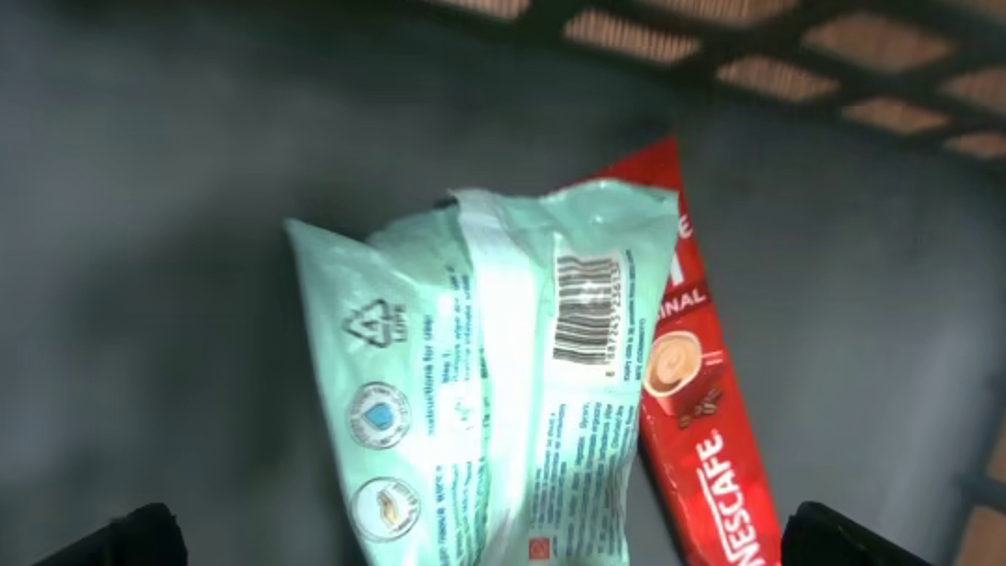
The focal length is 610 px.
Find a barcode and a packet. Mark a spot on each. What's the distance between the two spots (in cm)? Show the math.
Barcode: pixel (585, 276), depth ≈ 12.5 cm
Packet: pixel (481, 313), depth ≈ 11.7 cm
Difference across the image ≈ 2.3 cm
Depth difference = 12.5 − 11.7 = 0.8 cm
Distance = √(difference across the image² + depth difference²) = √(2.3² + 0.8²) = 2.4 cm
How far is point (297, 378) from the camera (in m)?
0.136
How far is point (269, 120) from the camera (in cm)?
12.2
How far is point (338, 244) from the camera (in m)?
0.115
